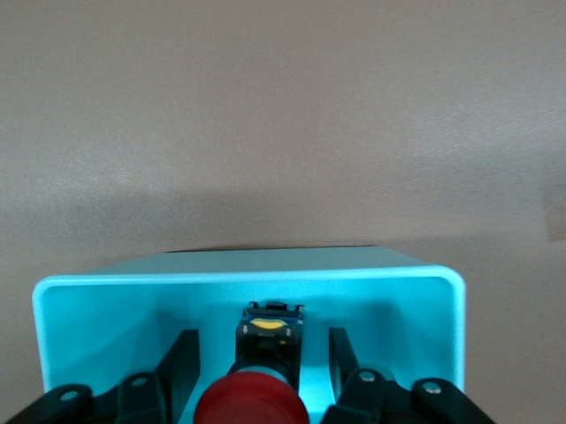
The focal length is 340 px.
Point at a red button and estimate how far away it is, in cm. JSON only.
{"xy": [252, 408], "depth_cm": 10.4}
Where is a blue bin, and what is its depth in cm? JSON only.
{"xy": [107, 305], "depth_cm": 14.9}
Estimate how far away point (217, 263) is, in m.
0.14
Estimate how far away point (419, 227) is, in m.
0.17
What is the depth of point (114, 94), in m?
0.18
